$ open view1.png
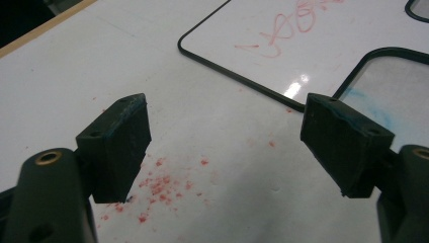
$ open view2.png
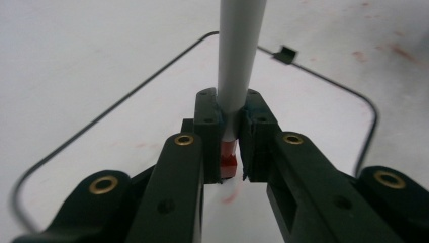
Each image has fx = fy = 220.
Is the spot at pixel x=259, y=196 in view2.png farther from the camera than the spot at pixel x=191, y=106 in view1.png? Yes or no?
No.
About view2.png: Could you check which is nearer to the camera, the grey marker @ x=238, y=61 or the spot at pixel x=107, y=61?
grey marker @ x=238, y=61
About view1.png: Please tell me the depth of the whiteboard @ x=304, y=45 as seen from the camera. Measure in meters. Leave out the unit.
0.183
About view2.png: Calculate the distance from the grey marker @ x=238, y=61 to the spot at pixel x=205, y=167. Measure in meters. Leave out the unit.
0.041
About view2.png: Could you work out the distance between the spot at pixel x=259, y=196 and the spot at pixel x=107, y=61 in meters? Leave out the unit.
0.166
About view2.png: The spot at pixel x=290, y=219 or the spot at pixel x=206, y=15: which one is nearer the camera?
spot at pixel x=290, y=219
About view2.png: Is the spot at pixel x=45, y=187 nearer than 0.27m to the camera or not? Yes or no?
Yes.
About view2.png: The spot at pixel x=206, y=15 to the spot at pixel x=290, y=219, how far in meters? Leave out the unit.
0.224
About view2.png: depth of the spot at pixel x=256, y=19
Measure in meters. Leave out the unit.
0.066
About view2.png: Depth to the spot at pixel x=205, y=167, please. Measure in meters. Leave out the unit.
0.085
